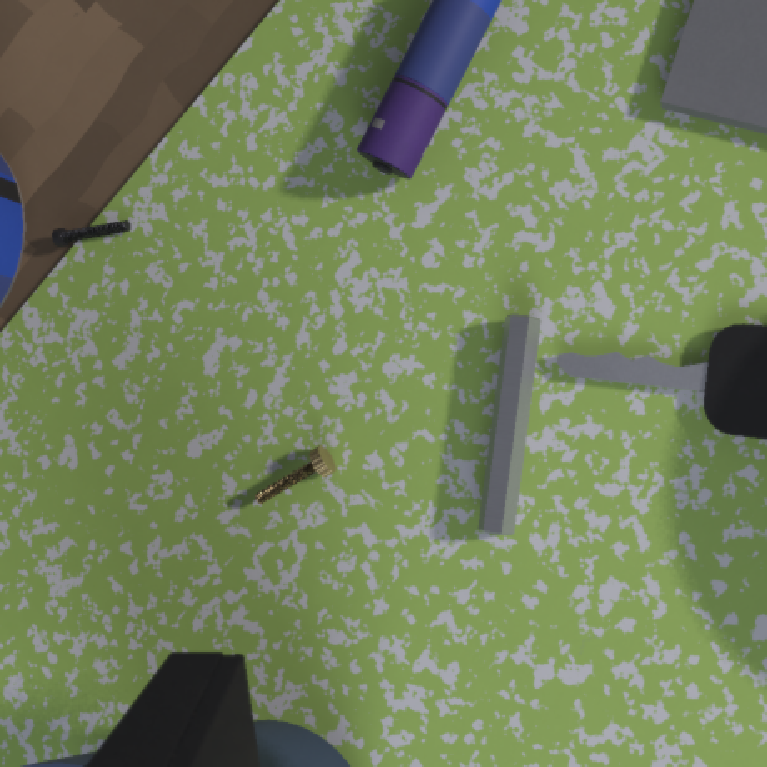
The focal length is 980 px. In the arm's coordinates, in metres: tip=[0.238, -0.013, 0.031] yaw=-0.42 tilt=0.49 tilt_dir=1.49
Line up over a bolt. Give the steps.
Bolt: at (315, 464)
Spot straight below the gripper: (678, 600)
Gap right in the image ≈ -0.081 m
Gap up in the image ≈ 0.030 m
Image right, in the arm's axes = (cos(yaw), sin(yaw)) = (cos(-0.42), sin(-0.42)) = (0.913, -0.408)
Image up, in the arm's axes = (-sin(yaw), cos(yaw)) = (0.408, 0.913)
Move = gap right × image right + gap up × image up = -0.081 × (0.913, -0.408) + 0.030 × (0.408, 0.913) = (-0.062, 0.060) m
Target = tip + move = (0.238, -0.013) + (-0.062, 0.060) = (0.176, 0.047) m
Distance to move = √((-0.062)² + 0.060²) = 0.086 m
Lined up to begin with (within 0.02 m)? 0.086 ≥ 0.02, so no
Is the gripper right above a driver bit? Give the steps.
Driver bit: at (509, 426)
Spot straight below the gripper: (678, 600)
Gap right in the image ≈ -0.036 m
Gap up in the image ≈ 0.038 m
Image right, in the arm's axes = (cos(yaw), sin(yaw)) = (cos(-0.42), sin(-0.42)) = (0.913, -0.408)
Image up, in the arm's axes = (-sin(yaw), cos(yaw)) = (0.408, 0.913)
Move = gap right × image right + gap up × image up = -0.036 × (0.913, -0.408) + 0.038 × (0.408, 0.913) = (-0.017, 0.049) m
Target = tip + move = (0.238, -0.013) + (-0.017, 0.049) = (0.221, 0.036) m
Distance to move = √((-0.017)² + 0.049²) = 0.052 m
Lined up (within 0.02 m)? 0.052 ≥ 0.02, so no
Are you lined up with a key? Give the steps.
Key: at (732, 379)
Spot straight below the gripper: (678, 600)
Gap right in the image ≈ 0.014 m
Gap up in the image ≈ 0.048 m
Image right, in the arm's axes = (cos(yaw), sin(yaw)) = (cos(-0.42), sin(-0.42)) = (0.913, -0.408)
Image up, in the arm's axes = (-sin(yaw), cos(yaw)) = (0.408, 0.913)
Move = gap right × image right + gap up × image up = 0.014 × (0.913, -0.408) + 0.048 × (0.408, 0.913) = (0.032, 0.038) m
Target = tip + move = (0.238, -0.013) + (0.032, 0.038) = (0.270, 0.025) m
Distance to move = √(0.032² + 0.038²) = 0.050 m
Lined up (within 0.02 m)? 0.050 ≥ 0.02, so no
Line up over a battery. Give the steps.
Battery: at (431, 70)
Spot straight below the gripper: (678, 600)
Gap right in the image ≈ -0.051 m
Gap up in the image ≈ 0.120 m
Image right, in the arm's axes = (cos(yaw), sin(yaw)) = (cos(-0.42), sin(-0.42)) = (0.913, -0.408)
Image up, in the arm's axes = (-sin(yaw), cos(yaw)) = (0.408, 0.913)
Move = gap right × image right + gap up × image up = -0.051 × (0.913, -0.408) + 0.120 × (0.408, 0.913) = (0.002, 0.130) m
Target = tip + move = (0.238, -0.013) + (0.002, 0.130) = (0.240, 0.117) m
Distance to move = √(0.002² + 0.130²) = 0.130 m
Lined up to begin with (within 0.02 m)? 0.130 ≥ 0.02, so no
